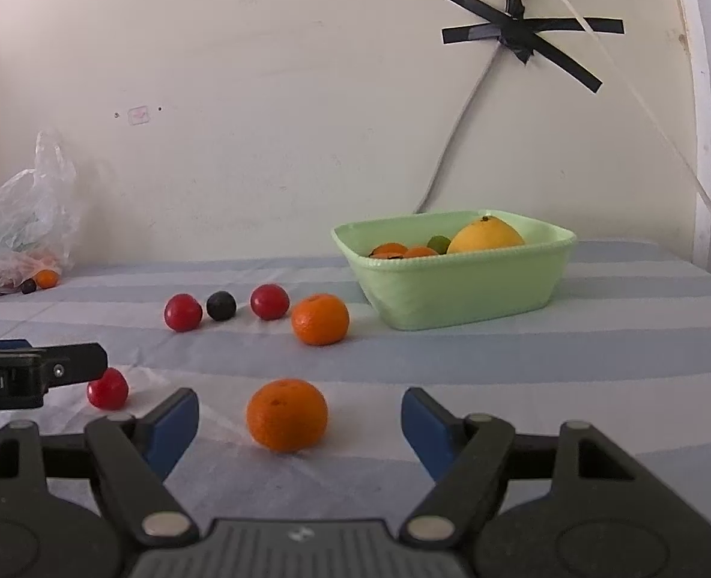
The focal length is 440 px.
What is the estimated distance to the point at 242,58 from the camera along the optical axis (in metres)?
0.490

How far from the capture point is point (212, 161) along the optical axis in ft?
1.786

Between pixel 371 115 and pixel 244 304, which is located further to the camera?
pixel 371 115

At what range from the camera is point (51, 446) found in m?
0.070

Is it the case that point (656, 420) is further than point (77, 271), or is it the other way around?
point (77, 271)

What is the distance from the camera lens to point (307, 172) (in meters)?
0.532

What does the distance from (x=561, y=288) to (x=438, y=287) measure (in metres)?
0.135

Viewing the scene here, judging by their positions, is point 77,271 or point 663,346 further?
point 77,271

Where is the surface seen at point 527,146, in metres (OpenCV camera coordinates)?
(0.204, -0.164, 0.479)

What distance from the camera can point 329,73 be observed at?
1.589 feet

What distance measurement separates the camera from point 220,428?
21.3 centimetres

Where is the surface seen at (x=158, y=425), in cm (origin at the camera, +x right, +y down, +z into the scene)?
(-4.4, 3.1, 9.2)

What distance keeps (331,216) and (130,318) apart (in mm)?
273

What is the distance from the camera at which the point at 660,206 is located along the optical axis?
1.543ft

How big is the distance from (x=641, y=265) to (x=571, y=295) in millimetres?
124

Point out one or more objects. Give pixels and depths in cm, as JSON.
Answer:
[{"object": "bag", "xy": [15, 229], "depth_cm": 51.3}, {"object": "basket", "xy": [459, 289], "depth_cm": 28.7}]

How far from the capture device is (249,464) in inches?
7.36

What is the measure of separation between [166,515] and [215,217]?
554 millimetres
